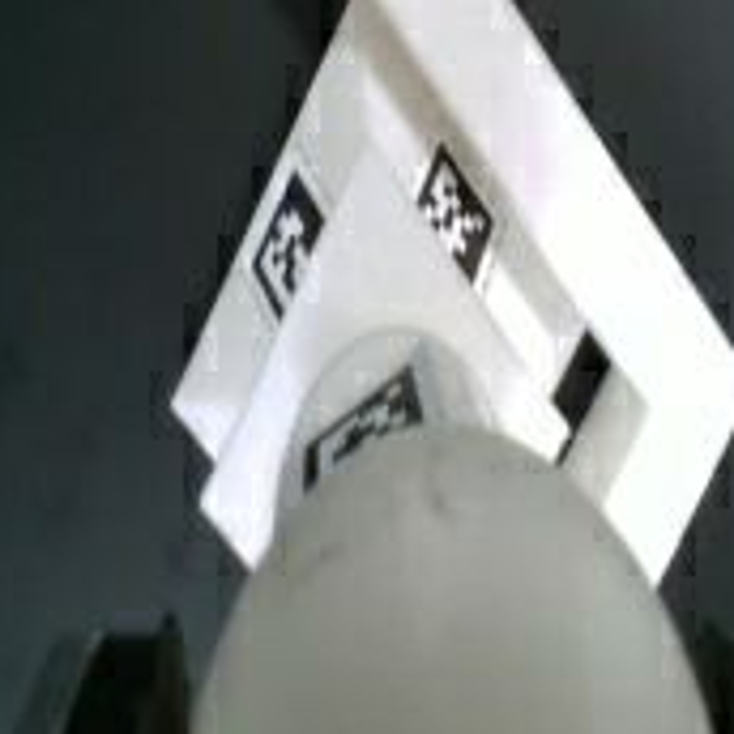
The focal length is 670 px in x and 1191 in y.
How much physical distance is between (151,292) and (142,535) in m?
0.042

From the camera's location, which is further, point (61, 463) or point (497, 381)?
point (61, 463)

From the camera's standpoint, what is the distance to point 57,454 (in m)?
0.206

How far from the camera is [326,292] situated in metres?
0.139

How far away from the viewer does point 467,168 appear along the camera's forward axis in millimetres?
184

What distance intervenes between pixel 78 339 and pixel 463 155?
4.56 inches

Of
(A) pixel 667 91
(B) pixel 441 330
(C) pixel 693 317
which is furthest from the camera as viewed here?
(A) pixel 667 91

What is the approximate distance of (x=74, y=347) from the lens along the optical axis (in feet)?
0.664

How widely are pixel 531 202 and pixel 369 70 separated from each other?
49 mm

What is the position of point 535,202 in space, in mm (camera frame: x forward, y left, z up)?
(167, -42, 23)

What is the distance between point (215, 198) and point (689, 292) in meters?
0.131

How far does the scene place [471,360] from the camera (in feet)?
0.458

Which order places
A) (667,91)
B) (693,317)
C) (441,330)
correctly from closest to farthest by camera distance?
(441,330) → (693,317) → (667,91)

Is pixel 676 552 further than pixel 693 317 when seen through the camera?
Yes

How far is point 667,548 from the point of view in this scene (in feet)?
0.595

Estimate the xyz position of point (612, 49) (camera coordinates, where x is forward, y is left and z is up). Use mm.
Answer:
(192, -71, 52)

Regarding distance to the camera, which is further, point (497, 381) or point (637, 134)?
point (637, 134)

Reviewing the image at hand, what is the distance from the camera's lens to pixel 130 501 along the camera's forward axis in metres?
0.208

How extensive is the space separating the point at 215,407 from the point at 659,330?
0.122 m

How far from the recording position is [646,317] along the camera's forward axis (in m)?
0.173

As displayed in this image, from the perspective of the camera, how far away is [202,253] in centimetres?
19.9

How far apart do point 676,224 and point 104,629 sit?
18.7 centimetres

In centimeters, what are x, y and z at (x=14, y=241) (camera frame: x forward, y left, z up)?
(19.9, 10.1, 2.0)
